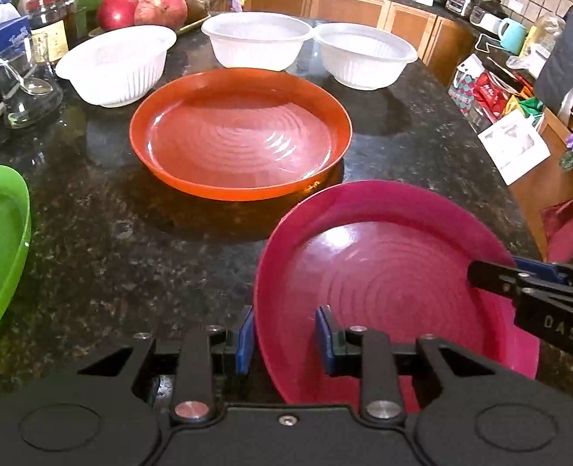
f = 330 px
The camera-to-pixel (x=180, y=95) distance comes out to 29.6 cm.
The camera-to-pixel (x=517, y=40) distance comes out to 142.9 cm.
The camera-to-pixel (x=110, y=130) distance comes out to 27.2 cm.
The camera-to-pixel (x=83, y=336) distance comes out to 15.6 cm.
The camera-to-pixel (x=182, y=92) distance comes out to 29.6 cm.
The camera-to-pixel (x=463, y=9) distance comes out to 182.8 cm.
